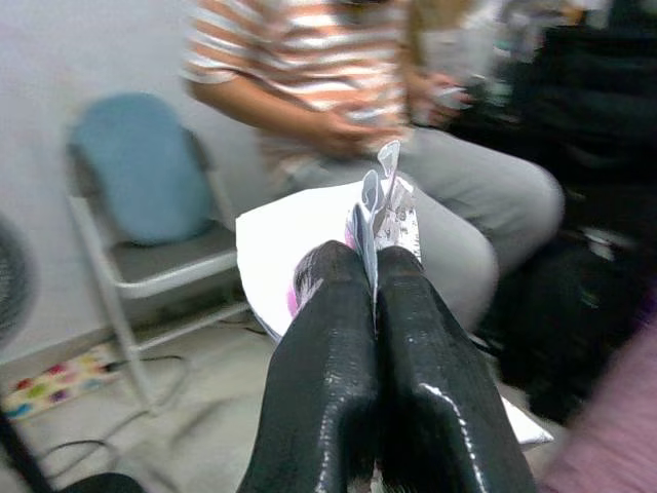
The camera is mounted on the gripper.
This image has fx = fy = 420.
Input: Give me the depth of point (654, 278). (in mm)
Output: Its depth is about 916 mm.
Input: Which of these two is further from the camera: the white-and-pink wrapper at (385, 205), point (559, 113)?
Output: Point (559, 113), I'd say.
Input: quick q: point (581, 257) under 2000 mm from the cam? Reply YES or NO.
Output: YES
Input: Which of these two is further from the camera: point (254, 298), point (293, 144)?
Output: Point (293, 144) is farther.
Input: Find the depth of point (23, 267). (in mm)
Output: 570 mm or so.
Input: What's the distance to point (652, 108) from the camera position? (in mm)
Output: Roughly 836 mm from the viewpoint.
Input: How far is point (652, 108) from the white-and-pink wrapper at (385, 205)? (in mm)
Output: roughly 1004 mm
